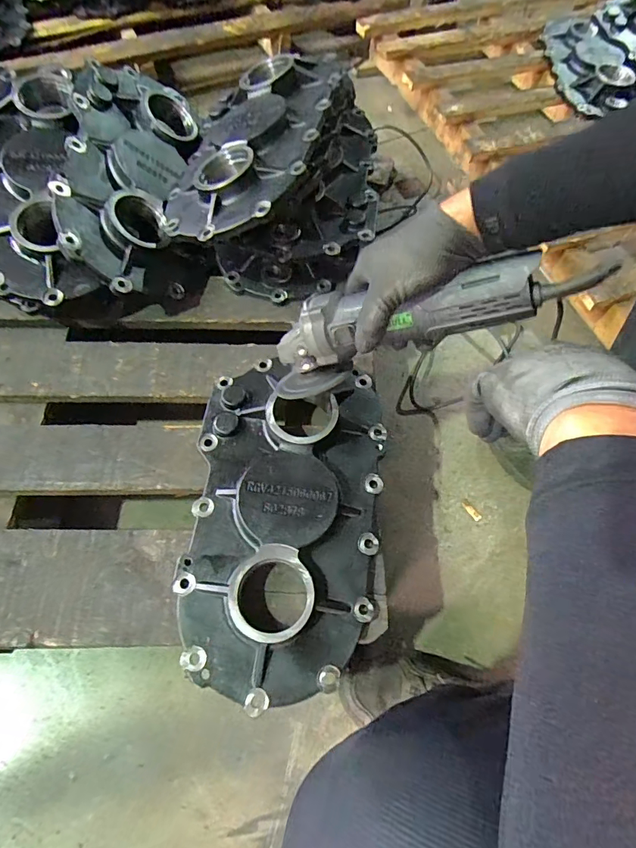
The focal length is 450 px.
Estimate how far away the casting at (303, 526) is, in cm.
51.7
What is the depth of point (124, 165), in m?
0.609
